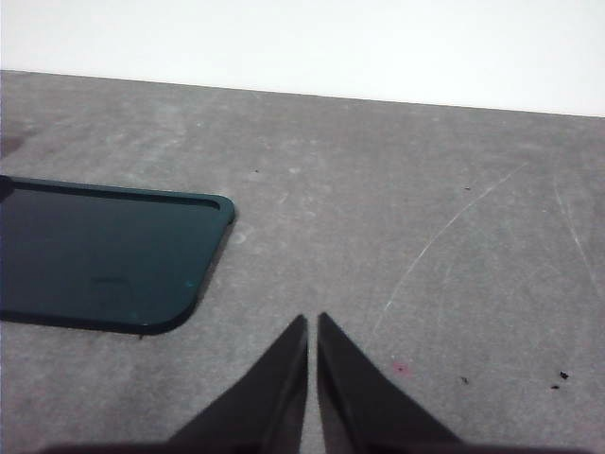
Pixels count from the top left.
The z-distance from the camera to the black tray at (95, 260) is 12 inches.
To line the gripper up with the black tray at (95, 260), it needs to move 6 inches to the left.
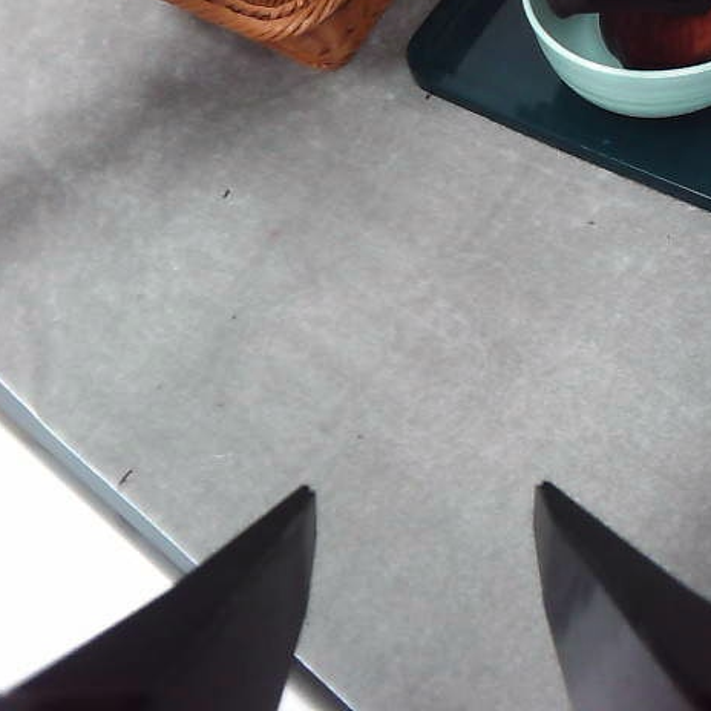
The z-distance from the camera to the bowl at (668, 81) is 11 inches.
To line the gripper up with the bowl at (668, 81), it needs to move 4 inches to the right.
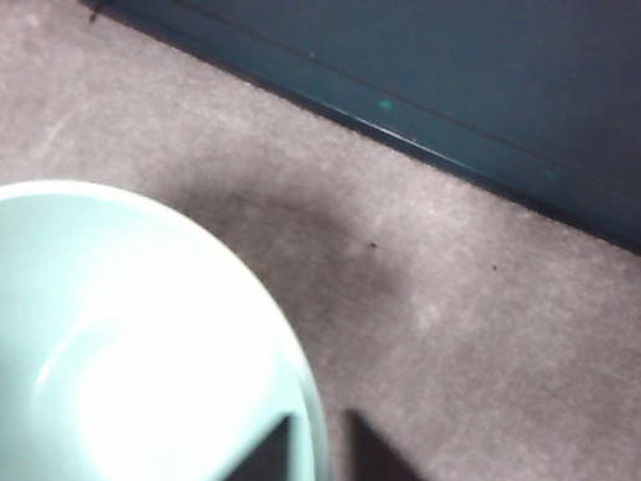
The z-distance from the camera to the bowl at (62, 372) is 6 inches.
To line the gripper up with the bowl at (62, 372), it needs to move 3 inches to the left.
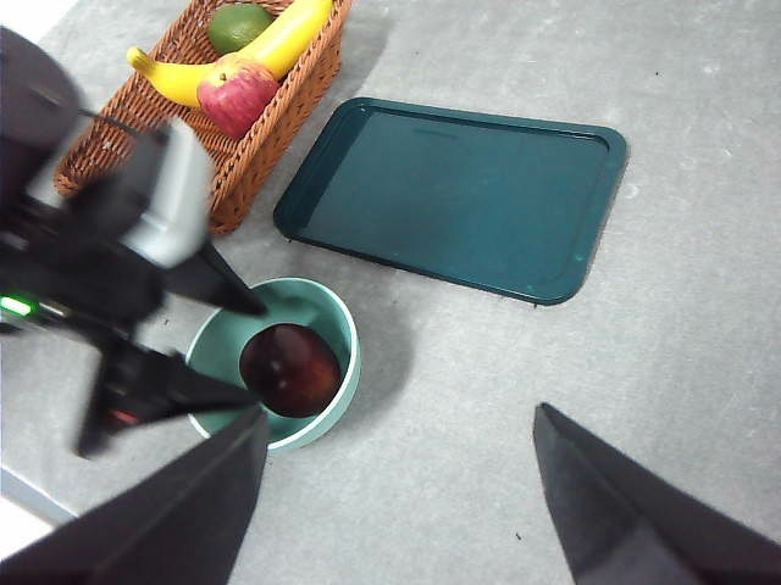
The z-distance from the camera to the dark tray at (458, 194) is 18 inches.
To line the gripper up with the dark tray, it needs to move 2 inches to the right.
